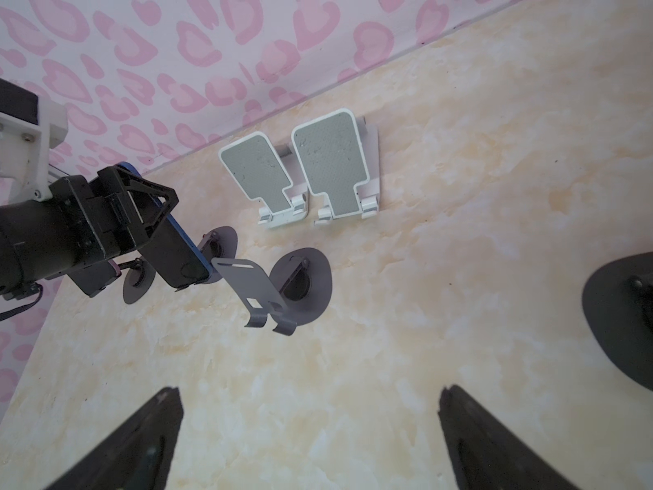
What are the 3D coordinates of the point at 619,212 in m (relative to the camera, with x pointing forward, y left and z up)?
(0.212, -0.209, 0.022)

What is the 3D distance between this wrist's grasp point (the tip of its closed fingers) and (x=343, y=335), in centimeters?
17.1

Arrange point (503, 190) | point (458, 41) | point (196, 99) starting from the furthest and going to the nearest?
point (196, 99), point (458, 41), point (503, 190)

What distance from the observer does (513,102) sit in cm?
28.0

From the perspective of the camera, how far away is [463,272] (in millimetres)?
239

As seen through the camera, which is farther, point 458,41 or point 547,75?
point 458,41

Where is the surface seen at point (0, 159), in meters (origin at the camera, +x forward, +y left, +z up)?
(0.188, 0.244, 0.060)

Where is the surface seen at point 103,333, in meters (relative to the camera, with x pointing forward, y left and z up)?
(0.429, 0.370, -0.138)

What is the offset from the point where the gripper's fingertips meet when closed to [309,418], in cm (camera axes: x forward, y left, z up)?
(15.0, 0.8, -9.4)

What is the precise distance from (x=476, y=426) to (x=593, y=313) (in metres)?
0.182

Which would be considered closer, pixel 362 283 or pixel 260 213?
pixel 362 283

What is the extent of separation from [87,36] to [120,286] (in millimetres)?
369

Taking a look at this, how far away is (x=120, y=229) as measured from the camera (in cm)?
21.6

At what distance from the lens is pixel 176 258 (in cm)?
31.1

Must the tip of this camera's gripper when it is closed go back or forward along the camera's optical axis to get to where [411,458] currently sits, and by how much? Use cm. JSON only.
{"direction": "forward", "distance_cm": 11.1}

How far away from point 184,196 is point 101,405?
32.3cm

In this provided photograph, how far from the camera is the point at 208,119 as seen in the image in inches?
19.90

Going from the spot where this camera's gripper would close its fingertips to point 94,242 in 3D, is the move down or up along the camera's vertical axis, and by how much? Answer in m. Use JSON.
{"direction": "up", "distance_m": 0.053}

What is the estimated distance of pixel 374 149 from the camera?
1.067 ft

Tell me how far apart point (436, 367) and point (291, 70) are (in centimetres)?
42.6

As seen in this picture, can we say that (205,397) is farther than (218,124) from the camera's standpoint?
No

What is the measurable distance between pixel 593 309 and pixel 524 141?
142mm

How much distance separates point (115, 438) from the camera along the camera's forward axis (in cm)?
6.6

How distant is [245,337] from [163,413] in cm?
23.5

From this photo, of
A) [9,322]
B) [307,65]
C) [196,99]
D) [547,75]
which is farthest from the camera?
[9,322]

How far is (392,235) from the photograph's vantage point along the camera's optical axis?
27.9 centimetres

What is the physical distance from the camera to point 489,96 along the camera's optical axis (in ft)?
0.961
